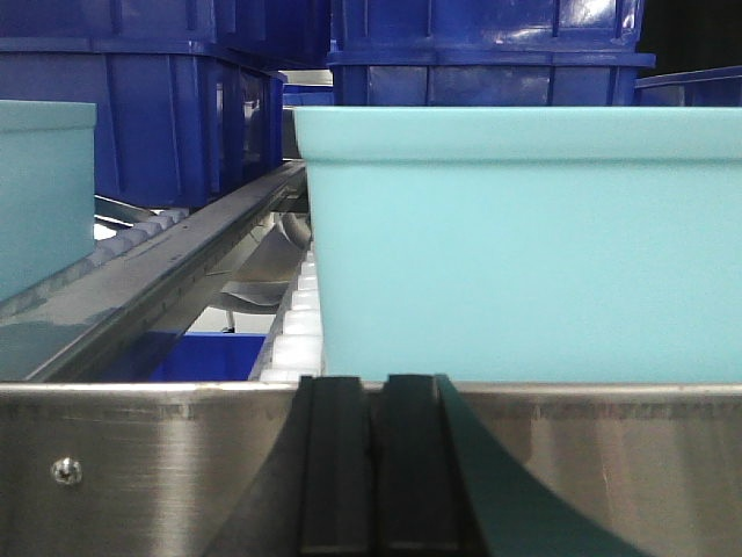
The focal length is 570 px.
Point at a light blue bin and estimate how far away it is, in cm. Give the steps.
Location: (48, 203)
Opposite edges: (48, 102), (48, 275)
Size in the image = 275 - 102 = 173 px
Physical size ≈ 10.9 cm
Depth = focal length · physical size / size in the image = 570 · 10.9 / 173 = 35.9 cm
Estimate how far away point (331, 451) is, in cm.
9.0
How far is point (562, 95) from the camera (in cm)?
67.5
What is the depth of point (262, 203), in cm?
66.2
